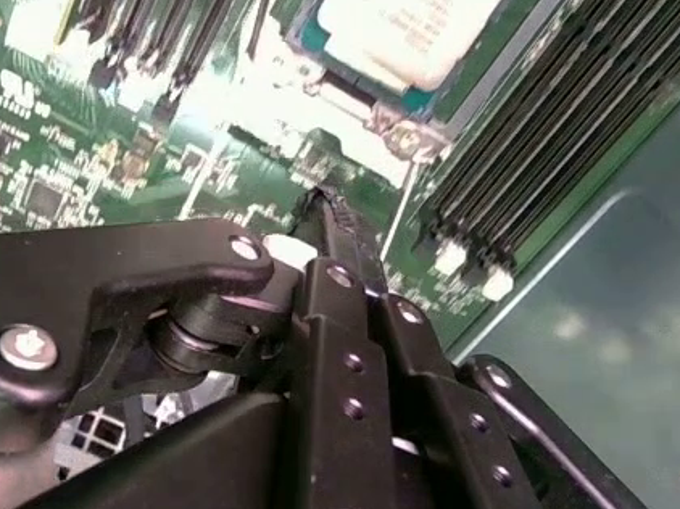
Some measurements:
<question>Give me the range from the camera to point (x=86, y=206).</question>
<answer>22.6 centimeters</answer>
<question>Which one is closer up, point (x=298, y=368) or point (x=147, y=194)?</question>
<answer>point (x=298, y=368)</answer>
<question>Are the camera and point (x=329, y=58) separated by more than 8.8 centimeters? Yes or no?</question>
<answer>yes</answer>
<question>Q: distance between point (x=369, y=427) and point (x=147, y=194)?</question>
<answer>16.4 centimeters</answer>
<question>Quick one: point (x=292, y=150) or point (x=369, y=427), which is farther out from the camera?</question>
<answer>point (x=292, y=150)</answer>
